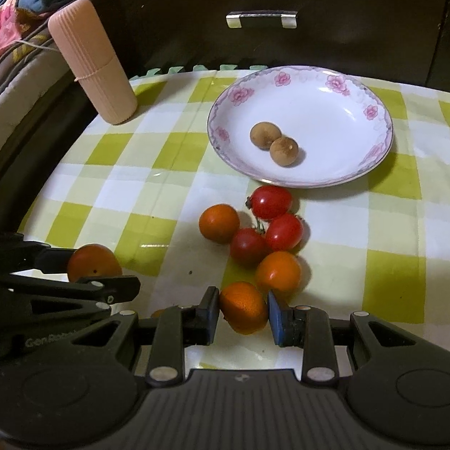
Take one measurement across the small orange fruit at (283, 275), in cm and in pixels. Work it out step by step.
Actual size ≈ 3.2 cm
Edge pixels: (258, 266), (300, 281)
Size in pixels = √((300 - 258)² + (281 - 266)²) = 45 px
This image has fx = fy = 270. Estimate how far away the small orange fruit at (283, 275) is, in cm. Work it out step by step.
Distance = focal length × actual size / size in pixels = 270 × 3.2 / 45 = 19.2 cm
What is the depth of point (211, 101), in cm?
31.2
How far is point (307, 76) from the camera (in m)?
0.271
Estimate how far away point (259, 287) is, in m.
0.188
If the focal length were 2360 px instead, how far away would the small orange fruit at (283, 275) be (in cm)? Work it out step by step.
Distance = focal length × actual size / size in pixels = 2360 × 3.2 / 45 = 167.8 cm
